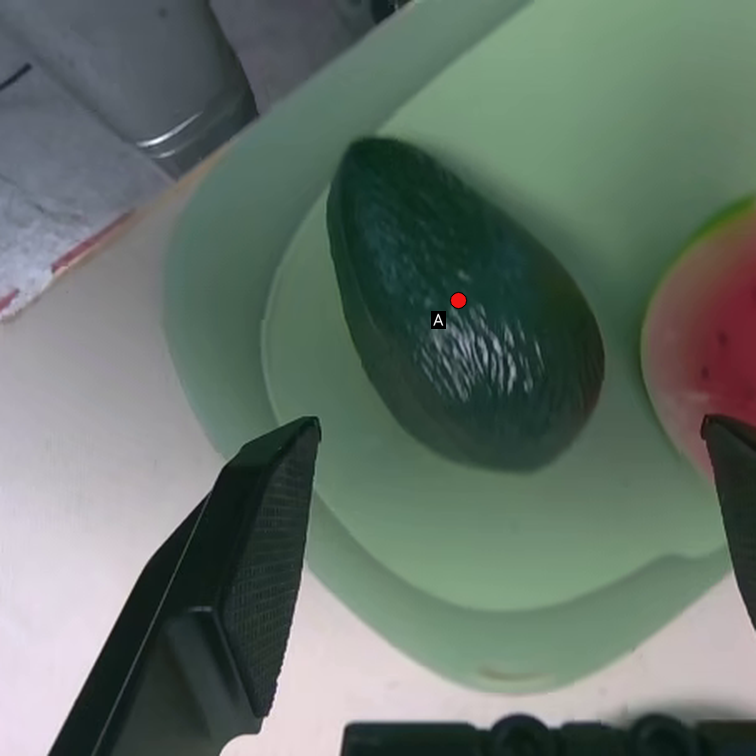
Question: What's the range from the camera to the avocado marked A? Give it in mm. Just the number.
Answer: 154

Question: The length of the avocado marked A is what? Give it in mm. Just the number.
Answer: 87

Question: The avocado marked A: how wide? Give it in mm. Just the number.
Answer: 58

